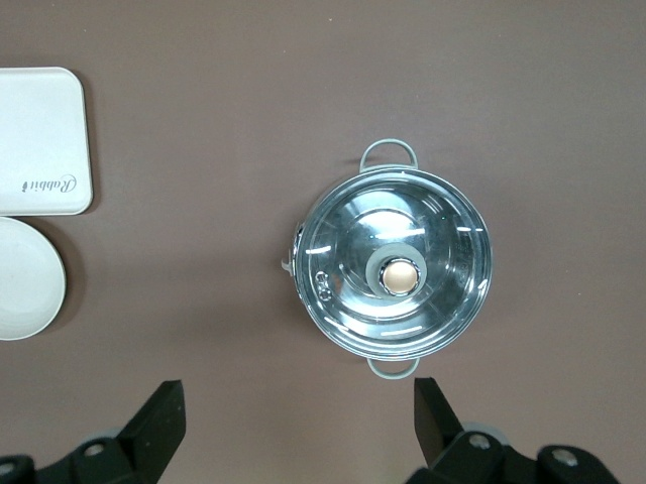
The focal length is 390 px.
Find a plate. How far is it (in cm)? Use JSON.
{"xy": [32, 272], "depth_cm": 62.4}
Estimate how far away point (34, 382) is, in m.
0.65
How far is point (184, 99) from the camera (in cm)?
58.9
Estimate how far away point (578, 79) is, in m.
0.57
